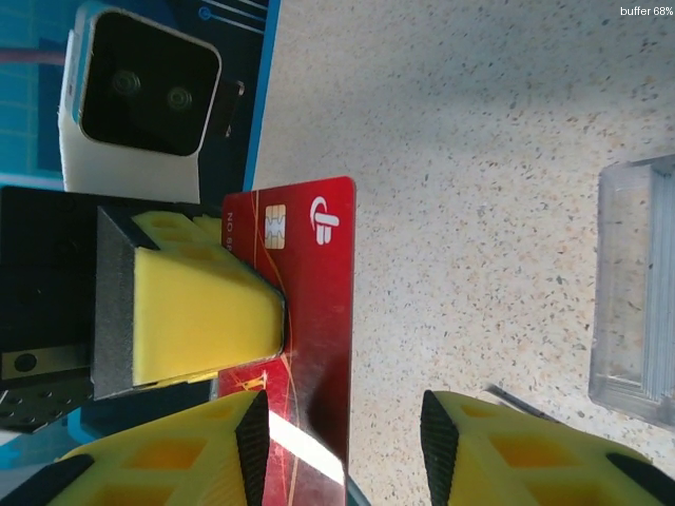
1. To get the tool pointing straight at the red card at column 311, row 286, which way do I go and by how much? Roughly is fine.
8 millimeters left, 24 millimeters up.
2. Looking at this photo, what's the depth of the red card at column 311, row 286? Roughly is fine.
95 millimeters.
